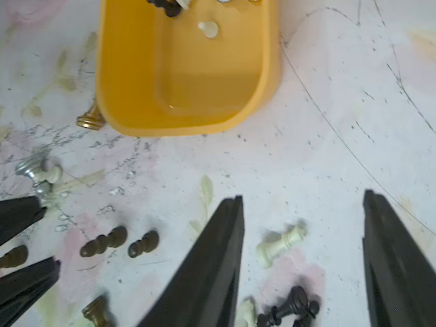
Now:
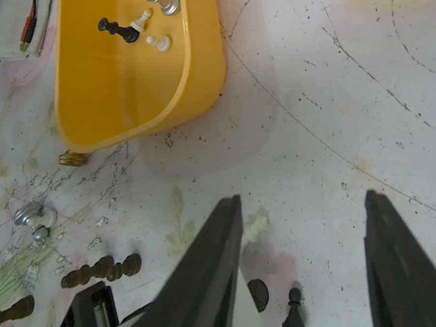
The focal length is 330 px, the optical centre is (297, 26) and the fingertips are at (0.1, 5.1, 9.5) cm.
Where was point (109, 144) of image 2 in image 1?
[164, 137]
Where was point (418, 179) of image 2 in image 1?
out of view
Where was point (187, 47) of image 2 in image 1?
[268, 63]
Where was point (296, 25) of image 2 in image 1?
[360, 53]
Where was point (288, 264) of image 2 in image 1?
[317, 275]
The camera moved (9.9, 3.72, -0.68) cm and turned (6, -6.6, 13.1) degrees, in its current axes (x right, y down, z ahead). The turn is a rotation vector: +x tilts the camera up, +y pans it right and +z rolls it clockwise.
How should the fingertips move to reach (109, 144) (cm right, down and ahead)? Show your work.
Same point in image 1: (164, 137)
Lens distortion: small
Without the rotation = (164, 137) rotated by (-6, 6.6, -13.1) degrees = (234, 196)
Shift in x = 234 − 109 = 125 px
Pixels from centre = 234 − 297 = -63 px
Depth = (focal length × move right − pixels from centre × move ahead) / shift = (330 × 9.9 − (-63) × (-0.68)) / 125 = (3267 − 42.84) / 125 = 3224.16 / 125 = 25.8 cm
Right of the camera ≈ -14.7 cm
Down from the camera ≈ 8.7 cm
Offset = (right, down, depth) − fingertips = (-14.7, 8.7, 25.8) − (0.1, 5.1, 9.5) = (-14.8, 3.6, 16.3) cm
Between the fingers? no
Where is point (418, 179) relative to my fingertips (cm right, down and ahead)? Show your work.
Same point in image 1: out of view, so can't triangulate
Depth by eye ≈ 22.7 cm
Right of the camera ≈ 8.4 cm
Down from the camera ≈ 9.9 cm
Offset = (right, down, depth) − fingertips = (8.4, 9.9, 22.7) − (0.1, 5.1, 9.5) = (8.3, 4.8, 13.2) cm
Between the fingers? no
